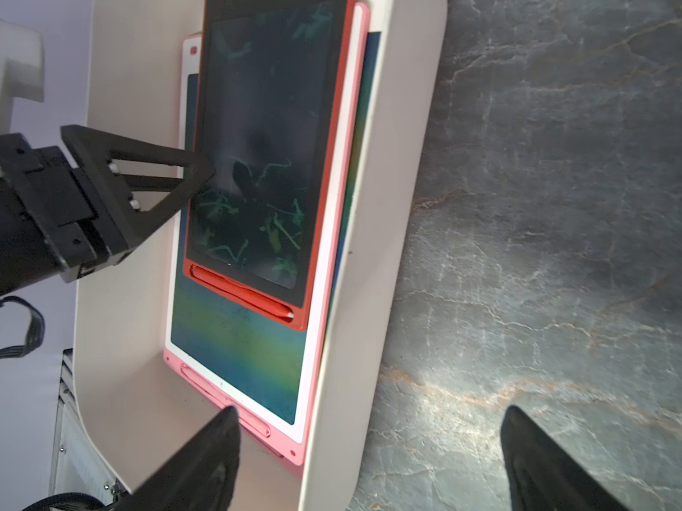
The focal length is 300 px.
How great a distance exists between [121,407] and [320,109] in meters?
0.28

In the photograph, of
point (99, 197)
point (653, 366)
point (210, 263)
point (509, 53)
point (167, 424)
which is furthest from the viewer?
point (167, 424)

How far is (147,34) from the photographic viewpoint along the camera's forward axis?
0.774 ft

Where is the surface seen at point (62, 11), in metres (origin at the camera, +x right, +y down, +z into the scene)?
(-0.311, -0.255, 0.369)

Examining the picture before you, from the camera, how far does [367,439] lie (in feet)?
0.67

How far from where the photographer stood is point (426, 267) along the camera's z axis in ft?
0.58

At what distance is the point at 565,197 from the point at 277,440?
0.760ft

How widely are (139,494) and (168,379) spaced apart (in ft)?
0.88

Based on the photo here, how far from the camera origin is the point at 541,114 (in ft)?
0.47

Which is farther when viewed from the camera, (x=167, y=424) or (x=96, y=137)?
(x=167, y=424)

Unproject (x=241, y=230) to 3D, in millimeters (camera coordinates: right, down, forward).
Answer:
(-68, -16, 219)

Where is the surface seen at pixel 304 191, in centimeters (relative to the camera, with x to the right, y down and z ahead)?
(-2.1, -3.6, 18.4)

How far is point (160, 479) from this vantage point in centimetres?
7.2

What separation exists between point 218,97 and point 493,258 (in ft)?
0.69

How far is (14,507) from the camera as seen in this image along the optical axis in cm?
53.2

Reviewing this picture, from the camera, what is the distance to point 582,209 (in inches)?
5.26

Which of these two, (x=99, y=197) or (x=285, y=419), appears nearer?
(x=99, y=197)

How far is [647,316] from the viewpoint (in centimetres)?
12.2

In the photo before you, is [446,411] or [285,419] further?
[285,419]

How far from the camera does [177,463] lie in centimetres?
7.6

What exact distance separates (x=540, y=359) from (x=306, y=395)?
14.3 centimetres

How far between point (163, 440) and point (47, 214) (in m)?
0.18

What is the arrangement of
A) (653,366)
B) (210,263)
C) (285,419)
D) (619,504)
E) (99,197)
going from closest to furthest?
(619,504), (653,366), (99,197), (285,419), (210,263)
